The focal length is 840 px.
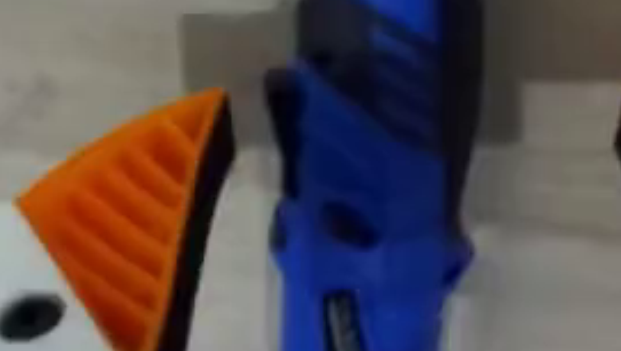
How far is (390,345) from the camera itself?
0.751 ft

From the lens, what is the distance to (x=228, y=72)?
0.803ft

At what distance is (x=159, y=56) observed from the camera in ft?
0.804

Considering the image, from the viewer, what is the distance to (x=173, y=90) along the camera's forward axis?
25.0 cm

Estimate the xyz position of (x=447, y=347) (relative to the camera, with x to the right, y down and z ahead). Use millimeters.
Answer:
(47, 58, 286)

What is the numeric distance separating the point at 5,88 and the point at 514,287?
0.550ft

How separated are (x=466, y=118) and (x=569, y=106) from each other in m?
0.042

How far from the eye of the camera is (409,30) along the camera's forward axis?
0.206 metres

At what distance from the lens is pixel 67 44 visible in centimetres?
24.7

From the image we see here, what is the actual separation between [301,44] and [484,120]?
62mm

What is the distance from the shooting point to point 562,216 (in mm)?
257

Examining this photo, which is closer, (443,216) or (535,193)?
(443,216)

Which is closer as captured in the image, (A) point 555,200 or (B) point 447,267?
(B) point 447,267

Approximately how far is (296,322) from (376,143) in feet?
0.185

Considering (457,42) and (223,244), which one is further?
(223,244)

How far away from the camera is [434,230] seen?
8.68 inches

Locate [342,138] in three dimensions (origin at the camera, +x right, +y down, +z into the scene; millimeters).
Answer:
(8, -10, 217)

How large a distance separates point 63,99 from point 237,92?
52mm

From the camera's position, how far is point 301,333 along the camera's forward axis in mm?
235

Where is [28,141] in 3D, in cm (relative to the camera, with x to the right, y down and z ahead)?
(-8.4, -1.1, 26.4)

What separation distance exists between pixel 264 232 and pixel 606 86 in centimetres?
11.5
